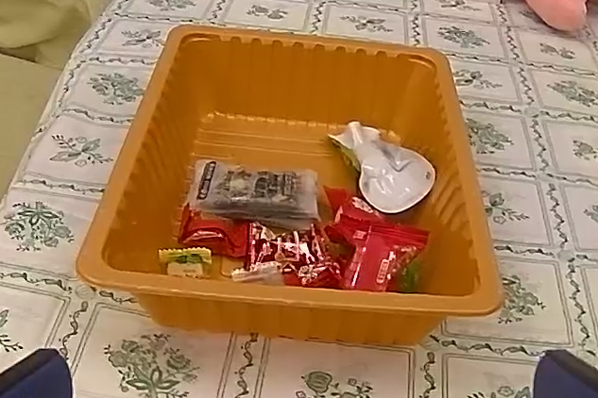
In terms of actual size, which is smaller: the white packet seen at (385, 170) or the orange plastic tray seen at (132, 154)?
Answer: white packet
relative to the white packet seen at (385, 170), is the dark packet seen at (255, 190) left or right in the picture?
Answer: left
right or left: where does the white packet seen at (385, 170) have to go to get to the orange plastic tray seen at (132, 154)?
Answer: left
